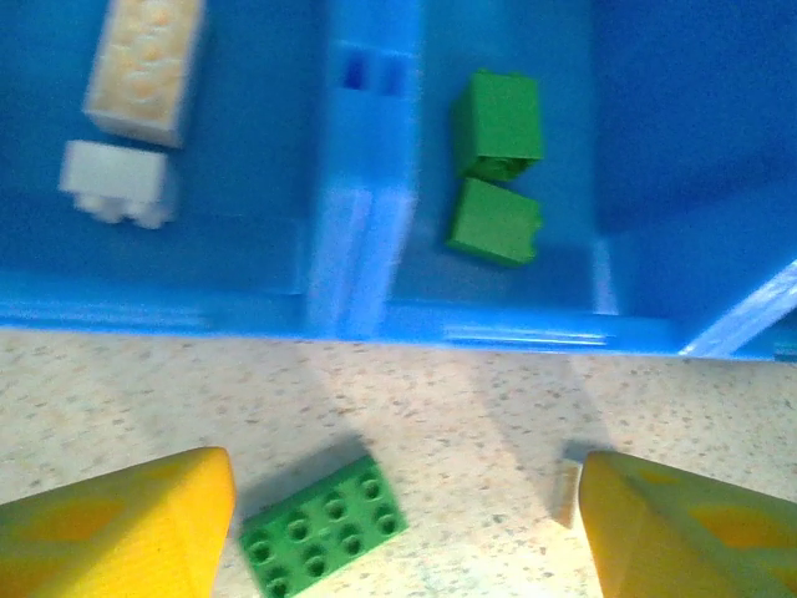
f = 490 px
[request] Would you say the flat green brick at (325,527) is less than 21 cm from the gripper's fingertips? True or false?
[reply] true
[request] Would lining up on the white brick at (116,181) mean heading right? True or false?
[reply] false
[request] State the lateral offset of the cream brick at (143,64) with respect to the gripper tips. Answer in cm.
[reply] left by 10.5 cm
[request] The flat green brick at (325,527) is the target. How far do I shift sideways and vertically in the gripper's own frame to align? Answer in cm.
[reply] left by 3.2 cm, down by 9.9 cm
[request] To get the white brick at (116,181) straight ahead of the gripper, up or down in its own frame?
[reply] up
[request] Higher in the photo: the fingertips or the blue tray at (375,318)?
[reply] the blue tray at (375,318)
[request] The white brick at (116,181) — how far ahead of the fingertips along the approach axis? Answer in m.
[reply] ~0.109 m
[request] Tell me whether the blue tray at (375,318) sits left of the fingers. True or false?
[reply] true
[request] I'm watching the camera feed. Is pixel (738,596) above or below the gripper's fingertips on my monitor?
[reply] below
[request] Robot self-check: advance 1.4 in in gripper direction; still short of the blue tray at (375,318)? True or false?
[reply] true
